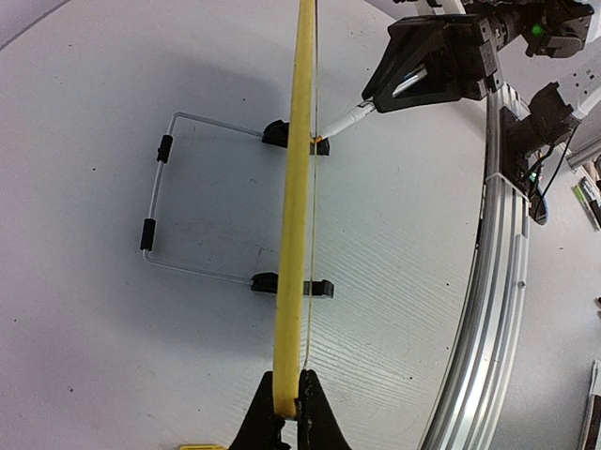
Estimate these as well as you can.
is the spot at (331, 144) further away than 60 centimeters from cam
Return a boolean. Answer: false
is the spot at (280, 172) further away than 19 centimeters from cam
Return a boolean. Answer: true
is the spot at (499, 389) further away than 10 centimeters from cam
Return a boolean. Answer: true
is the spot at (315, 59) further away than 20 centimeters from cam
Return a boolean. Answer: true
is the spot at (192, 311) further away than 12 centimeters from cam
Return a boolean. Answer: true
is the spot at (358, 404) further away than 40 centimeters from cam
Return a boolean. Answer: false
